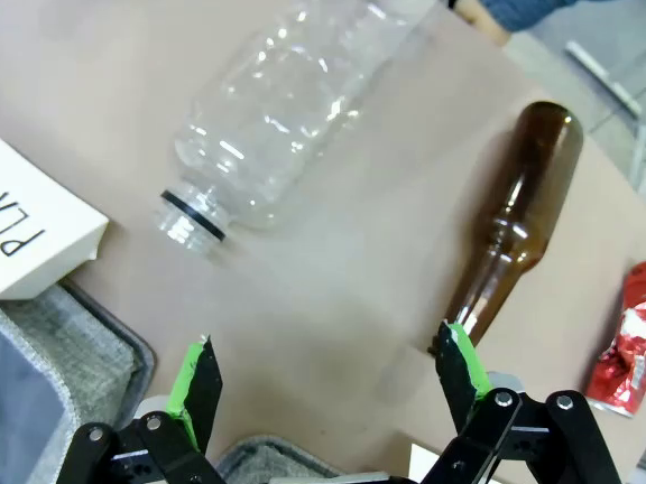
camera to the dented red can at <628, 341> distance pls
A. 0.381 m B. 0.562 m C. 0.827 m D. 0.259 m
=> D
Estimate depth: pixel <630, 476>.
A. 1.993 m B. 0.262 m C. 1.014 m D. 0.515 m
=> B
i need the depth for pixel <295, 258>
A. 0.437 m B. 0.251 m C. 0.145 m D. 0.760 m
=> B
In this photo, does pixel <618, 281> lie less than 0.7 m from the point the shot was taken from?
A. Yes B. No
=> A
What distance is pixel <360, 363> from the camera at?
A. 1.154 m B. 0.534 m C. 0.247 m D. 0.114 m
=> C
